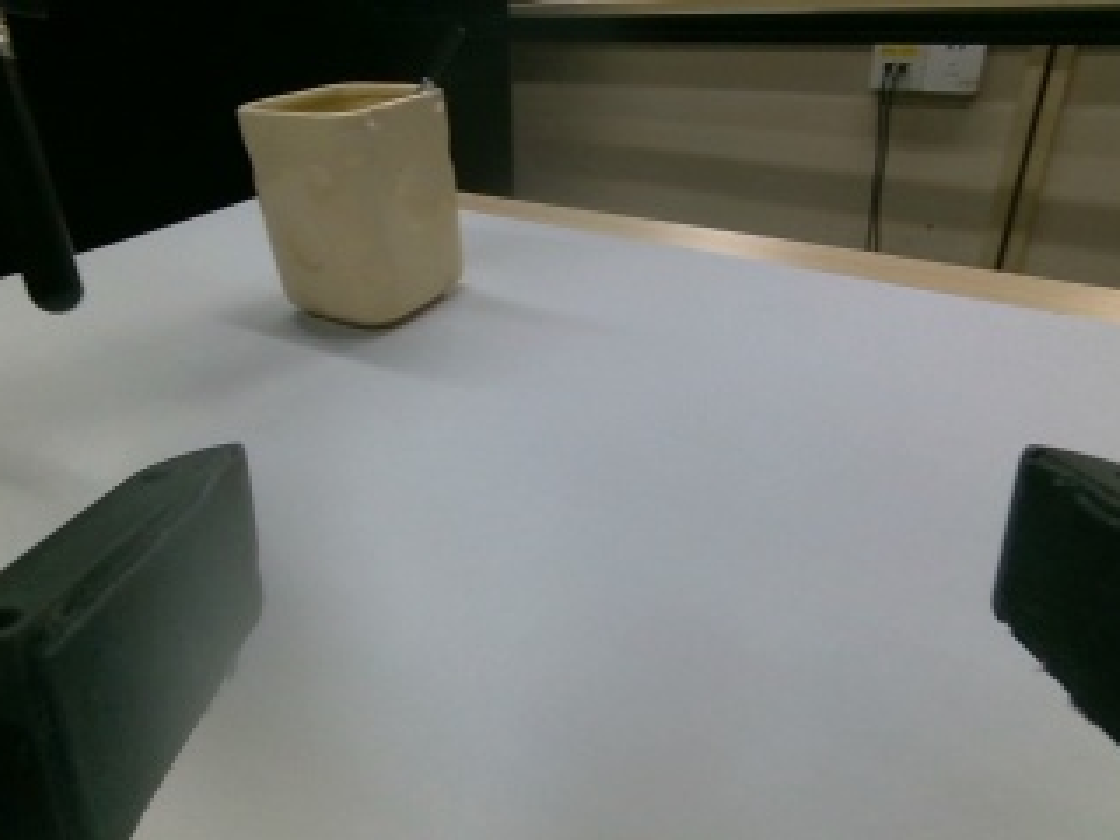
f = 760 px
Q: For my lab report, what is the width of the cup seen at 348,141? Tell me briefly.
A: The width of the cup seen at 348,141 is 9.5 centimeters.
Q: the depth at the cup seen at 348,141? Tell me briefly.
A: The distance from the camera to the cup seen at 348,141 is 34.1 centimeters.
